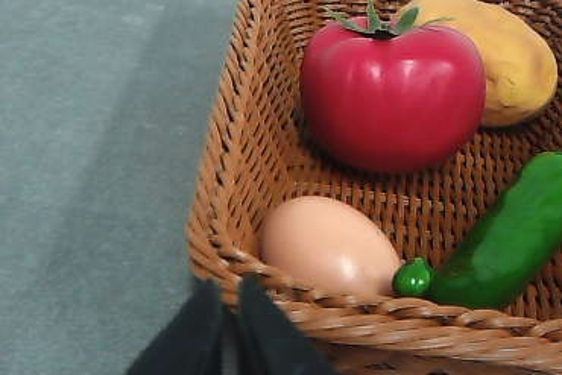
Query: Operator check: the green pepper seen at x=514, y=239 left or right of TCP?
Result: right
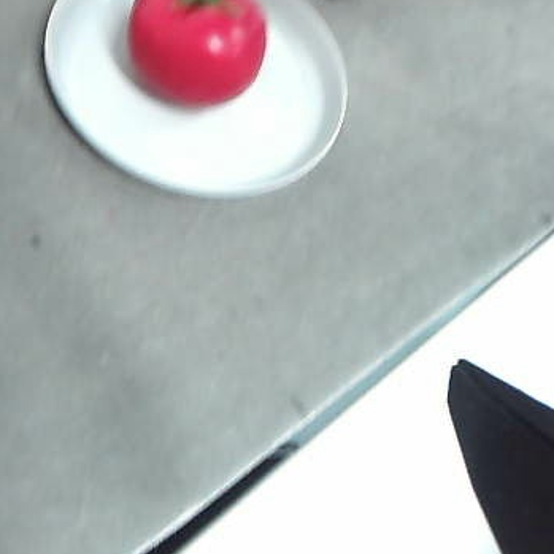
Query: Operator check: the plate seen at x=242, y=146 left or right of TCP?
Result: right
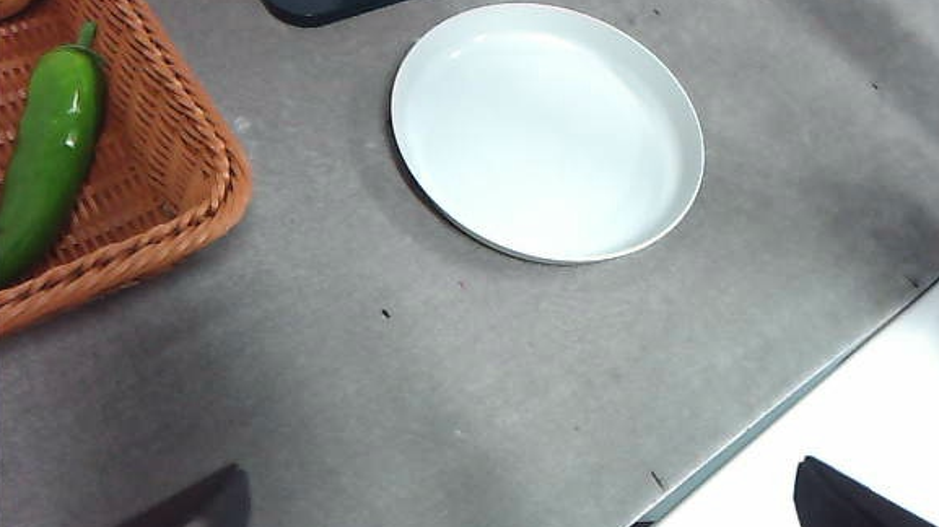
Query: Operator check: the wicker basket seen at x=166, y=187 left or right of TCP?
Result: left
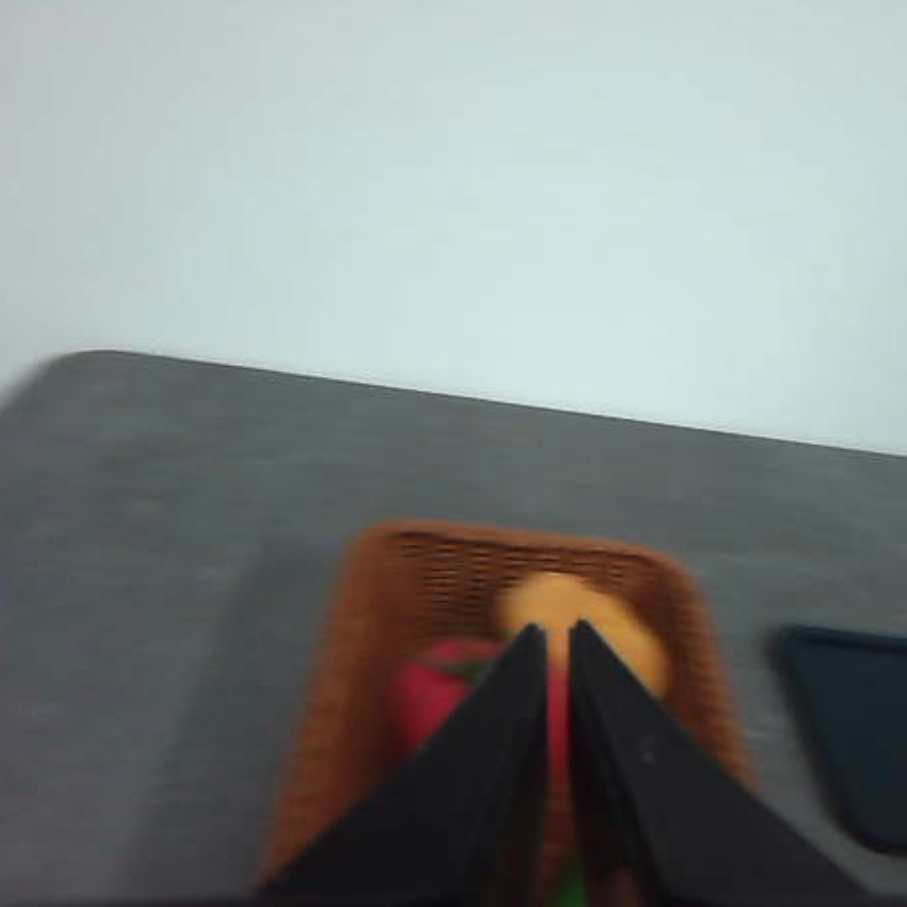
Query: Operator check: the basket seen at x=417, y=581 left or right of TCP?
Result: left
